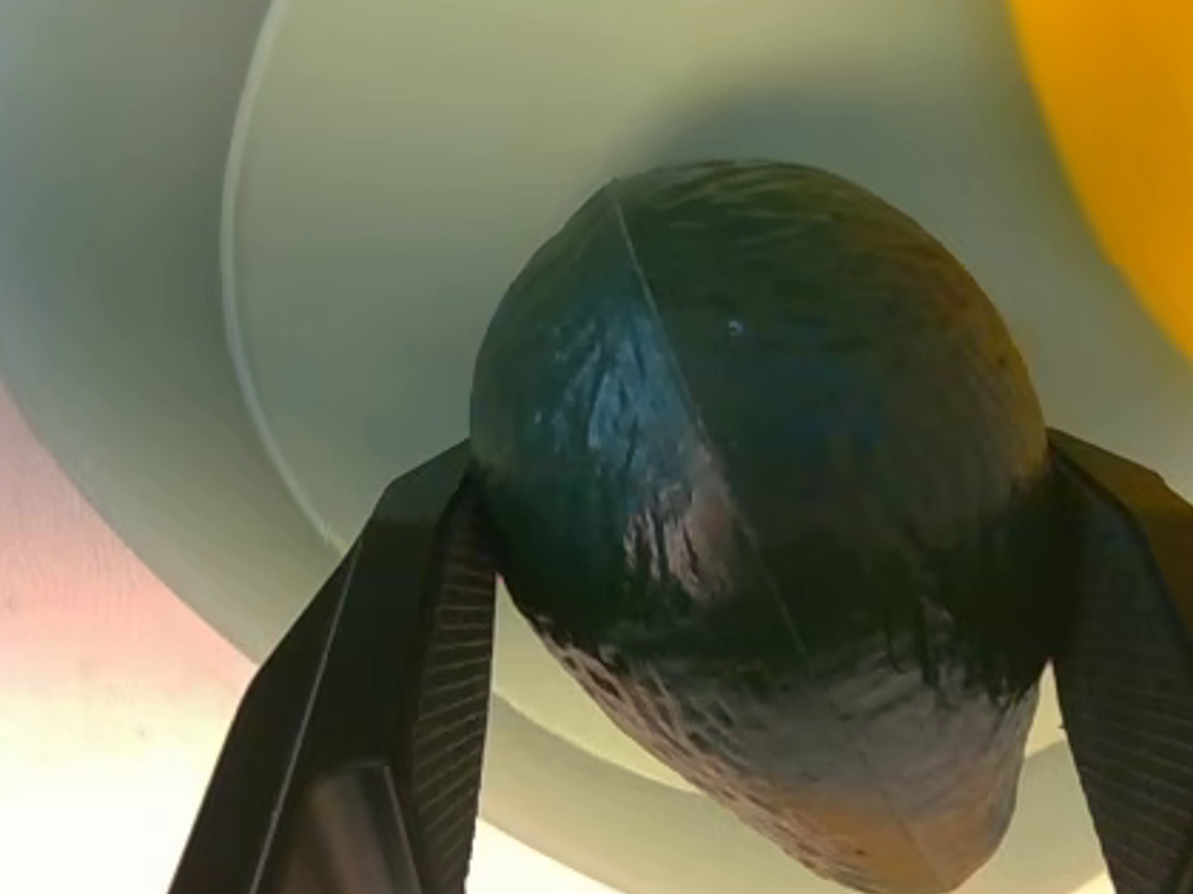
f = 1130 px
Do you know how wide the avocado @ (758, 431) is (cm)?
~7.0 cm
